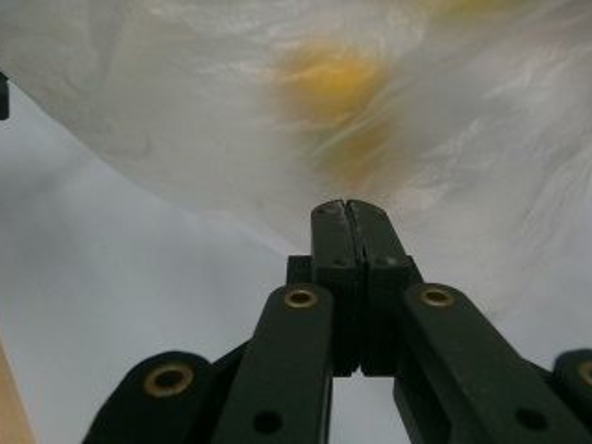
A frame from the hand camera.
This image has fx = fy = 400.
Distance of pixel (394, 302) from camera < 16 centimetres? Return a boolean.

true

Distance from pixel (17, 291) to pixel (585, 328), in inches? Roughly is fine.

17 inches

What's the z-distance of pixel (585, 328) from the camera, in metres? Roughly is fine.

0.22 metres

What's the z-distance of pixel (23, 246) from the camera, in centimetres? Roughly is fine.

40 centimetres

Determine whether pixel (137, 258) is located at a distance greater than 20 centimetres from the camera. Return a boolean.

true

